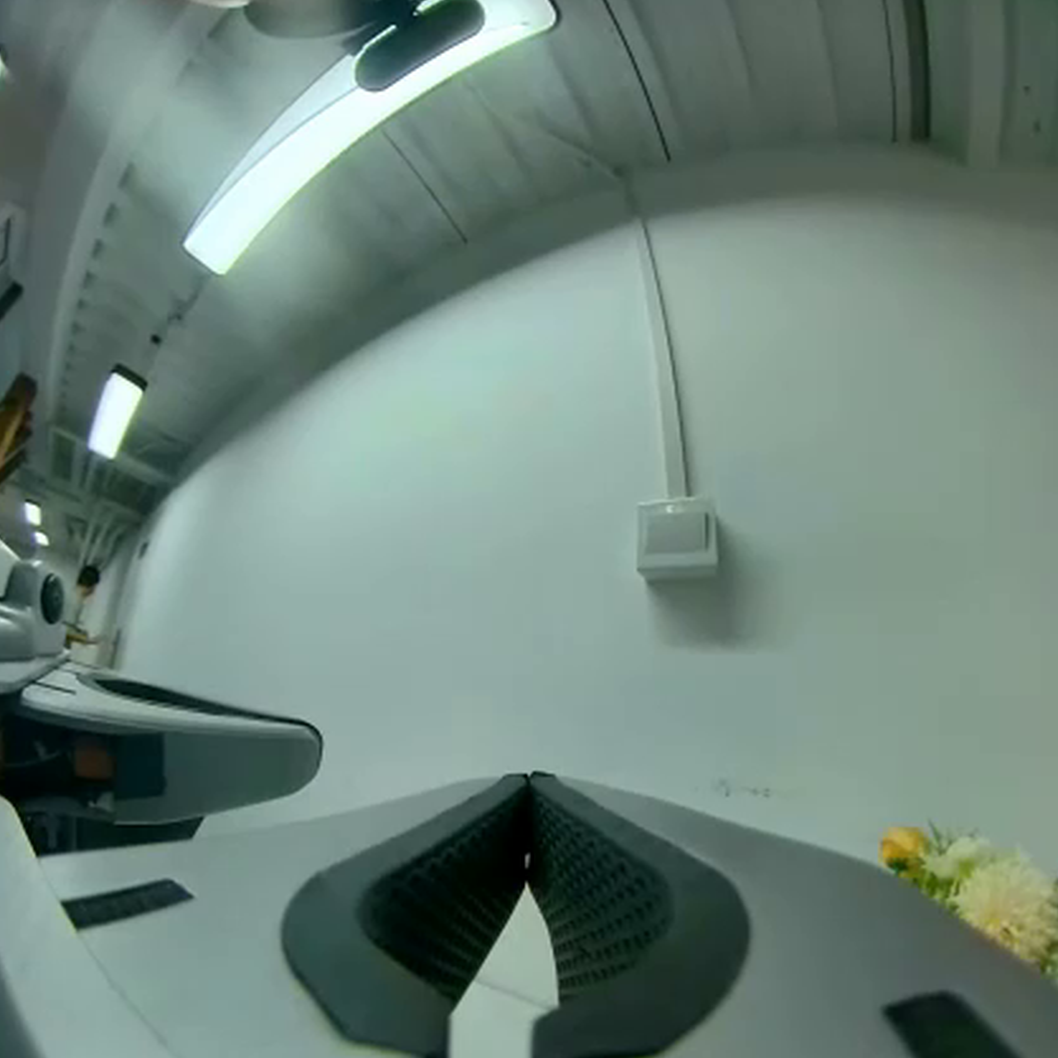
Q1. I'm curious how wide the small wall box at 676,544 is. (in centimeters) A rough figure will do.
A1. 8 cm

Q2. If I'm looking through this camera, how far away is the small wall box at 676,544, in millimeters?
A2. Around 395 mm.

